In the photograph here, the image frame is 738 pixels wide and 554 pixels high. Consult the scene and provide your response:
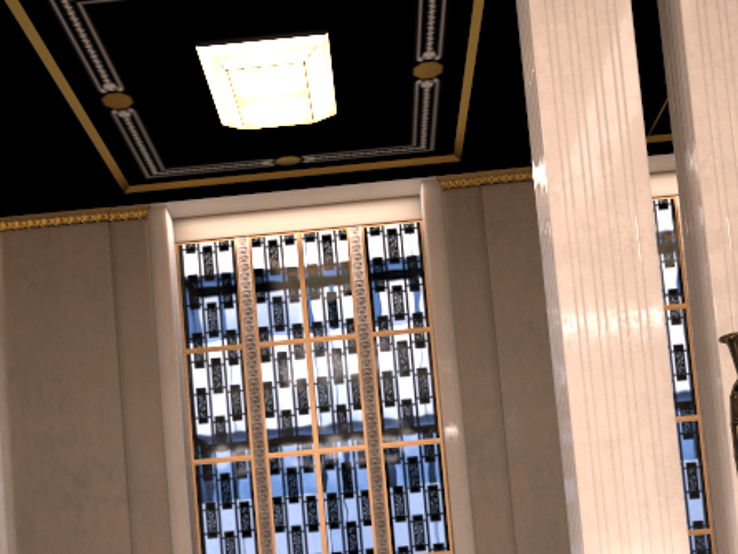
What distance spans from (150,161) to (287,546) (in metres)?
4.68

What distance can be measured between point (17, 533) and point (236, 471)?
2.65 m

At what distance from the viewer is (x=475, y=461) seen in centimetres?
1653

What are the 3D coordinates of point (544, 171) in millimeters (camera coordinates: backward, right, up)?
(-10328, 1207, 706)

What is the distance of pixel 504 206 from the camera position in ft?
56.4

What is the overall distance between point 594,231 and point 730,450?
175 cm

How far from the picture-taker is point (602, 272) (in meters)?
10.1

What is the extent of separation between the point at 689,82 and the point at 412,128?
19.3ft

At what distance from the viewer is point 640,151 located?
10293 millimetres

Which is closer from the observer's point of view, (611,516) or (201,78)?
(611,516)

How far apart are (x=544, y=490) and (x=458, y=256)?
287cm

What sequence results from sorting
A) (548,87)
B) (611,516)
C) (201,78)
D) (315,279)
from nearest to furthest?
(611,516)
(548,87)
(201,78)
(315,279)

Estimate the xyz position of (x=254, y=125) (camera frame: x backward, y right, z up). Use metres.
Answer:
(-14.88, -1.14, 1.48)

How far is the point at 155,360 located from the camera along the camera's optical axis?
16.9 metres

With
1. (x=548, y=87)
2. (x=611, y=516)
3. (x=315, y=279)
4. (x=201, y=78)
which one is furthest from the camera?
(x=315, y=279)

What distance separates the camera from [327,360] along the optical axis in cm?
1746

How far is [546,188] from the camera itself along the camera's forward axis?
10.3 metres

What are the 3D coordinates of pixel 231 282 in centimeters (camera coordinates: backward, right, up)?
(-1770, -166, -8)

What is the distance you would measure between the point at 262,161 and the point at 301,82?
2.84 m

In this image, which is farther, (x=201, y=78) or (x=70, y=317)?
(x=70, y=317)

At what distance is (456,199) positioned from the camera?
17.2 metres

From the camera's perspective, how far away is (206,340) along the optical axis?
17.5 meters

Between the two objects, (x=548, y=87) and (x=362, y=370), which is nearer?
(x=548, y=87)
